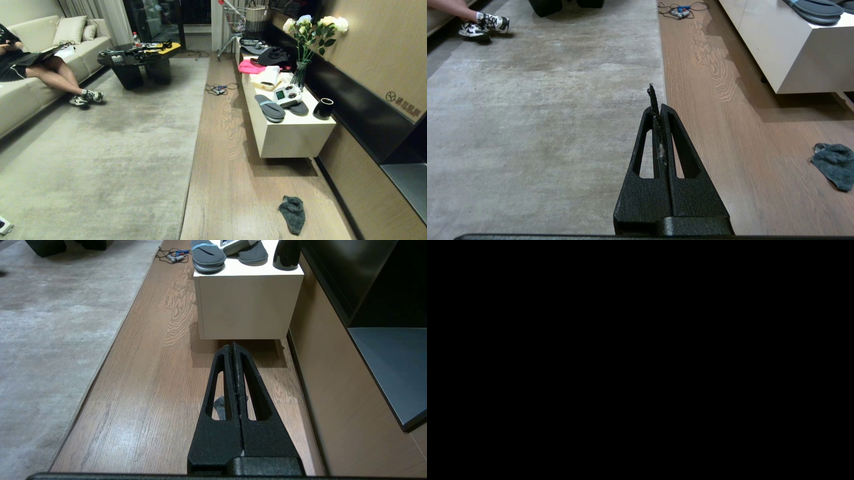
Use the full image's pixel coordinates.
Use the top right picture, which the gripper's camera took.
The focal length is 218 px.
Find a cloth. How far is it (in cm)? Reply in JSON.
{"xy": [834, 165], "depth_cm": 80.5}
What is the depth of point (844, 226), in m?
0.69
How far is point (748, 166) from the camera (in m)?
0.84
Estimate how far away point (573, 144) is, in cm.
93.8
